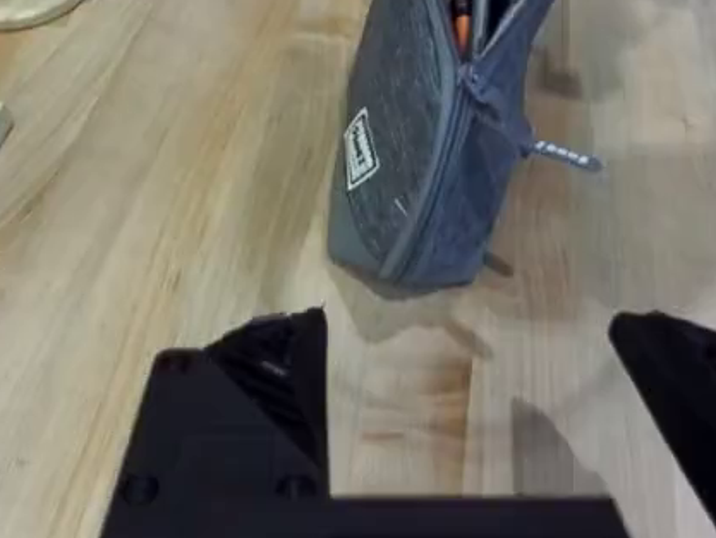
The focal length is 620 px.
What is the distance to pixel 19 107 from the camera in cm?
34.5

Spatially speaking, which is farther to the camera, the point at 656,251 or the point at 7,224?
the point at 656,251

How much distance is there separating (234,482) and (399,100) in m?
0.215

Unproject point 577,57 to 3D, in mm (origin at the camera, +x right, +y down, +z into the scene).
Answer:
(146, -140, 426)

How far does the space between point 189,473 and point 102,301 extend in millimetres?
205

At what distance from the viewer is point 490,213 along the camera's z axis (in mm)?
297

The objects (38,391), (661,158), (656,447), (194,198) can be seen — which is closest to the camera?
(38,391)

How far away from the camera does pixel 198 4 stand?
40.9 centimetres

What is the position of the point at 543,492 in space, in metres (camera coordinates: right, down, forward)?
(0.078, 0.095, 0.267)

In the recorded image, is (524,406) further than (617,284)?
No

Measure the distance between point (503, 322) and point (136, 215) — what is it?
0.192m

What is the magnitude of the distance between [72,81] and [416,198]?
22.9cm

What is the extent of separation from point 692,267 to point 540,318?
0.096 m

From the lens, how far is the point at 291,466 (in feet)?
0.344

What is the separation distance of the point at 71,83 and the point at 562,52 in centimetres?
31.2

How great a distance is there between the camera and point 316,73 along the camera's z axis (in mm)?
387

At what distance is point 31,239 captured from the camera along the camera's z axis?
0.301 metres

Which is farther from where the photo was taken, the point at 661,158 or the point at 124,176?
the point at 661,158

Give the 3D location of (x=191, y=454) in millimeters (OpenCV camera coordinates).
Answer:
(-29, 33, 109)

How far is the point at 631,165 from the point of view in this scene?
0.377 m

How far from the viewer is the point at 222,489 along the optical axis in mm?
101

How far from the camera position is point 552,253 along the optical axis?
33.6cm

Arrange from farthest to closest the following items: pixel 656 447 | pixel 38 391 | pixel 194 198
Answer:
pixel 194 198, pixel 656 447, pixel 38 391
